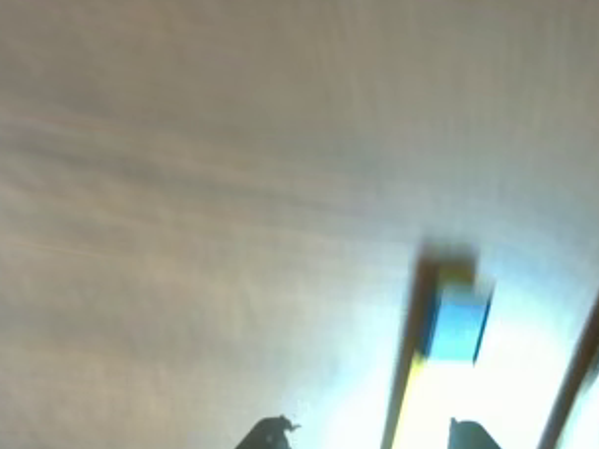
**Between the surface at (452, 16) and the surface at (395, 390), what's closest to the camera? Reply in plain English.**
Of the surface at (452, 16) and the surface at (395, 390), nearest the camera position is the surface at (452, 16).

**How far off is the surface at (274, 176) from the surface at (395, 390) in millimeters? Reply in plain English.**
The surface at (395, 390) and the surface at (274, 176) are 104 millimeters apart.

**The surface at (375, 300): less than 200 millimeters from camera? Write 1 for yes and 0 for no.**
0

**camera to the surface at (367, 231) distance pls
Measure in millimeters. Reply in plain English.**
The distance from the camera to the surface at (367, 231) is 246 millimeters.

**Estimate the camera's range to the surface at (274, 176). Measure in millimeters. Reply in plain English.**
In this image, the depth of the surface at (274, 176) is roughly 239 millimeters.

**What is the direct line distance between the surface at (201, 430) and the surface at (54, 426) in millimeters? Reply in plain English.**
The distance separating the surface at (201, 430) and the surface at (54, 426) is roughly 58 millimeters.

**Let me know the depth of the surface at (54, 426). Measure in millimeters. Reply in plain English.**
The surface at (54, 426) sits 270 millimeters from the camera.

